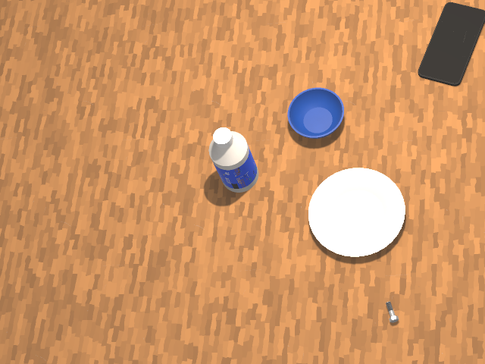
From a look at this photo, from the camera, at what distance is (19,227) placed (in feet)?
6.203

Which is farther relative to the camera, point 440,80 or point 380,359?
point 440,80

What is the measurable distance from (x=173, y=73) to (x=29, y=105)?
10.82 inches

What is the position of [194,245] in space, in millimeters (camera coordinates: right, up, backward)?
(-80, -105, -1812)

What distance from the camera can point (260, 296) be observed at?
1.751 metres

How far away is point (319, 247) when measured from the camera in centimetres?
176.7

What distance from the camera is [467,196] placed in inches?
69.12

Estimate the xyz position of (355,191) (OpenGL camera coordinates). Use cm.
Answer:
(18.7, -1.6, -179.3)

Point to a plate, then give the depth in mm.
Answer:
[356,211], 1777 mm

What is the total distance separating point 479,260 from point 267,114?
44.5 centimetres

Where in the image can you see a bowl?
(316, 113)

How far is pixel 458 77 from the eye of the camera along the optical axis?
184.1 centimetres

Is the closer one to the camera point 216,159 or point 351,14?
point 216,159

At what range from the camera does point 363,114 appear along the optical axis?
185.6cm

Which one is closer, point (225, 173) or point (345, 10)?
point (225, 173)

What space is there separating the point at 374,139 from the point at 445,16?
0.263 m

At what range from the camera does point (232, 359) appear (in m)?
1.715

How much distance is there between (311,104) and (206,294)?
0.377m

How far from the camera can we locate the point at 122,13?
6.707 ft
